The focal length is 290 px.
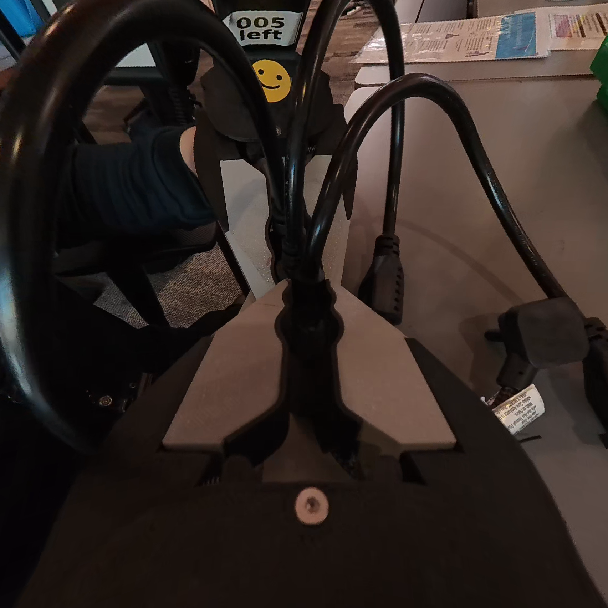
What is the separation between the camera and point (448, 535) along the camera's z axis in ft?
0.147

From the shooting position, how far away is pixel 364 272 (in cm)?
23.2

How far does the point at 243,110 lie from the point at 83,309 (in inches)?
10.77

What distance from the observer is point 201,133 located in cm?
16.7

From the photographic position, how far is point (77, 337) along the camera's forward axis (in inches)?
11.04

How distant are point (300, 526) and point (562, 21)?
0.782m

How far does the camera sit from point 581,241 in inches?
8.57

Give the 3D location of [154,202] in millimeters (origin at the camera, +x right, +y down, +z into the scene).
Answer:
(-151, -102, 297)

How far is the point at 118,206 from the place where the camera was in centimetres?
30.9

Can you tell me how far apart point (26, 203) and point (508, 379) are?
7.35 inches

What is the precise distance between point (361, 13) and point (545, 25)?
14.199 ft

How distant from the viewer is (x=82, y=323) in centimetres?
29.8

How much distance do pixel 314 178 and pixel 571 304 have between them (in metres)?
0.154

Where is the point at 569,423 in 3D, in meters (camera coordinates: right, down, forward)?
(0.143, 0.064, 0.150)

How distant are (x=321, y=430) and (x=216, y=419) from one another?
0.364ft

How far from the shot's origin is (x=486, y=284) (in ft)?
0.685

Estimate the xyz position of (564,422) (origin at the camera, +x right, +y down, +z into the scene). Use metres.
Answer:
(0.141, 0.064, 0.150)

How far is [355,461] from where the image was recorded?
0.487 feet
